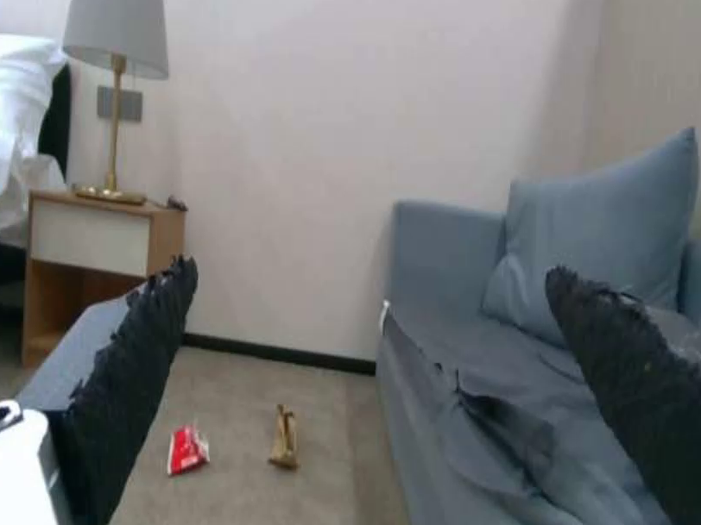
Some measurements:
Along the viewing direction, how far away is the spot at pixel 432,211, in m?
1.654
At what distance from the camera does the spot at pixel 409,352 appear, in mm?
1051
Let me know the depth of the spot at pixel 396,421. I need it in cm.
112.1
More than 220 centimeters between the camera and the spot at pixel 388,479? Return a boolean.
false
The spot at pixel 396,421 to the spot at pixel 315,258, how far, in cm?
78.9
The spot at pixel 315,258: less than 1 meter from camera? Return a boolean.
false
